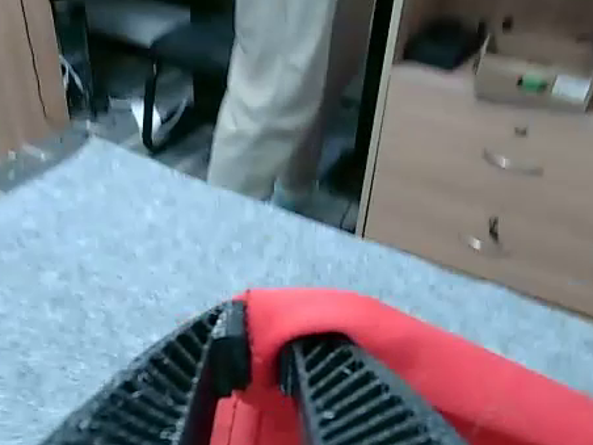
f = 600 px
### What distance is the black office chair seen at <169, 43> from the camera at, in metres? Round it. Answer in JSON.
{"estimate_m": 1.67}

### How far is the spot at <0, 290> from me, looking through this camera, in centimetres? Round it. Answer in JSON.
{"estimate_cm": 44}

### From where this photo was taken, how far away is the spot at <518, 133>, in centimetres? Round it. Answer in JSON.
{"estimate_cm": 93}

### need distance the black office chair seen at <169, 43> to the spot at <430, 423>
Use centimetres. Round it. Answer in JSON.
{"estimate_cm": 171}

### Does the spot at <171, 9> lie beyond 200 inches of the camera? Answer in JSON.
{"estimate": false}

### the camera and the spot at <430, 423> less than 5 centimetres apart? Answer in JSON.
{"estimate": false}

